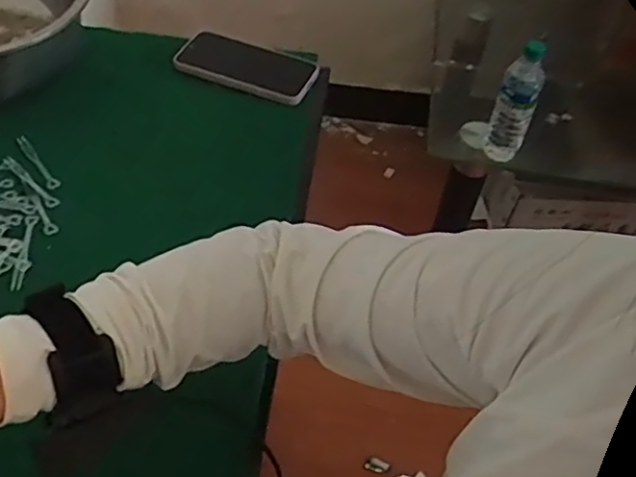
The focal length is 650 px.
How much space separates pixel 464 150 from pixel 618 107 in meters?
0.316

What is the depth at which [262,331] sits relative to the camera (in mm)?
422

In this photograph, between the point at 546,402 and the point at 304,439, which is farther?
the point at 304,439

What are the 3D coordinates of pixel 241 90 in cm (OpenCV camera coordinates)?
(-8.4, -16.2, 71.7)

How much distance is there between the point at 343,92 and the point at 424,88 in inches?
8.66

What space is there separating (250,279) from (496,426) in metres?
0.168

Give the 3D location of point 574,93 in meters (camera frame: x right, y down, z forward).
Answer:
(0.482, -0.272, 1.224)

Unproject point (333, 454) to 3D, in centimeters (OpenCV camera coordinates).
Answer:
(2.8, 38.9, 117.3)

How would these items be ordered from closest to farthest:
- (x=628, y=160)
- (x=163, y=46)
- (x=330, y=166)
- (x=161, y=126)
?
(x=161, y=126) < (x=163, y=46) < (x=628, y=160) < (x=330, y=166)

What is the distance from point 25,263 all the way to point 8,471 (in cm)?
18.2

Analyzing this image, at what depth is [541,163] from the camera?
1119 mm

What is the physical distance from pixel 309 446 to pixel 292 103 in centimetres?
69.0

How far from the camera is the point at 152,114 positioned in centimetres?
68.5

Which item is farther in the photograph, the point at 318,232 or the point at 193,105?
the point at 193,105

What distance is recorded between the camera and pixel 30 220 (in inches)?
23.17

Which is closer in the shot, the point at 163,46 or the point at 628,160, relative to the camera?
the point at 163,46

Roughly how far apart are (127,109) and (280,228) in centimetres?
33.4

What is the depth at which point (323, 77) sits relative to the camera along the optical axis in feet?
2.452

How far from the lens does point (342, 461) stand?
3.877 ft

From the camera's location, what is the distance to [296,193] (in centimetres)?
63.7

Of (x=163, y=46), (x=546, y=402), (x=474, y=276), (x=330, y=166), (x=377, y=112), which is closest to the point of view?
(x=546, y=402)

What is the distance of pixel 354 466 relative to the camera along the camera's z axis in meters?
1.183

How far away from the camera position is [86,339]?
1.165 ft
